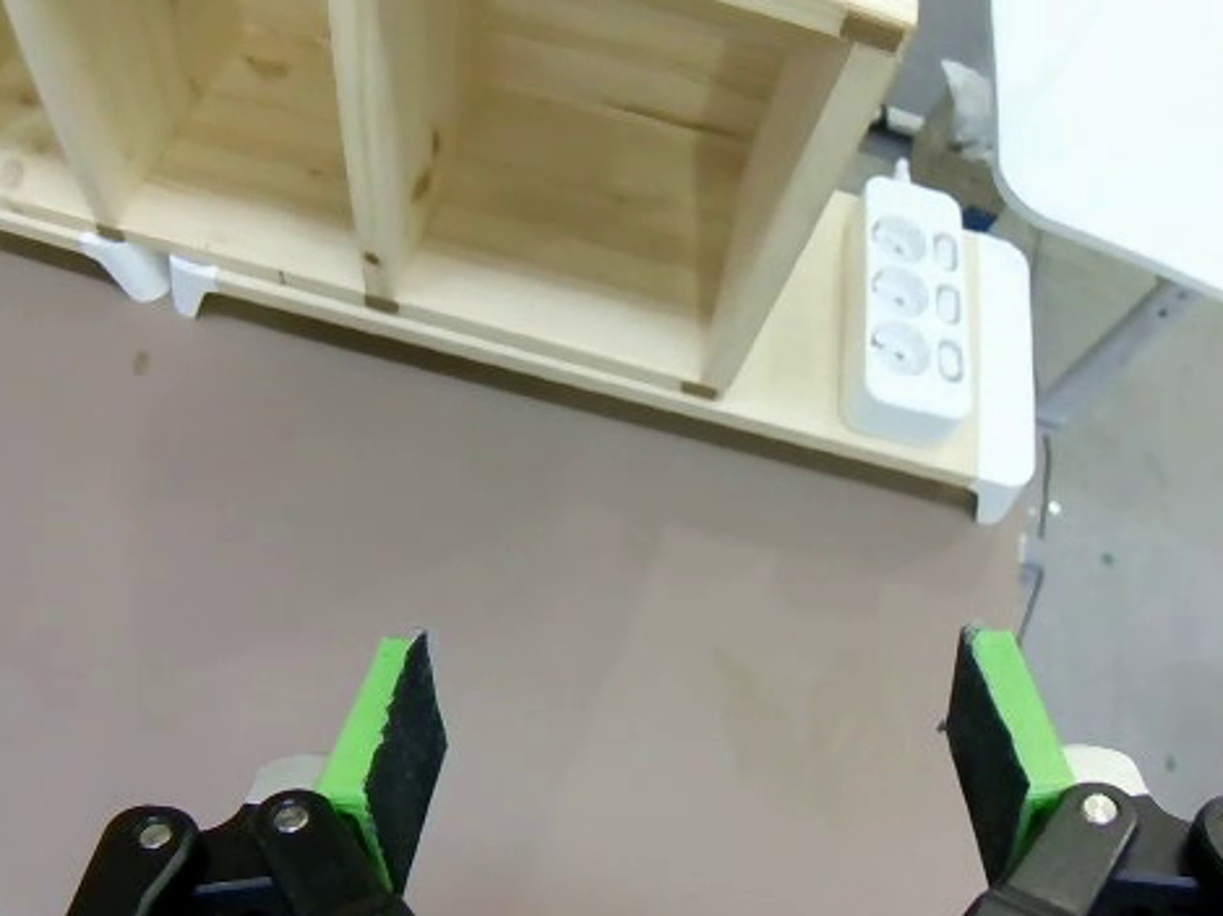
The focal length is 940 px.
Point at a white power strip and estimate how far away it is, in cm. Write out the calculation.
Pixel: (906, 298)
Endpoints: (846, 304), (966, 304)
Apparent size = 966 - 846 = 120 px
Physical size: about 7.7 cm
Distance from the camera = focal length * physical size / apparent size = 940 * 7.7 / 120 = 60.3 cm
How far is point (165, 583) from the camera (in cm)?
48.4
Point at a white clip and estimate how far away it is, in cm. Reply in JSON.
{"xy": [134, 270], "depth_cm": 53.6}
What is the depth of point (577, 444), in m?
0.575
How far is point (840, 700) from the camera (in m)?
0.533
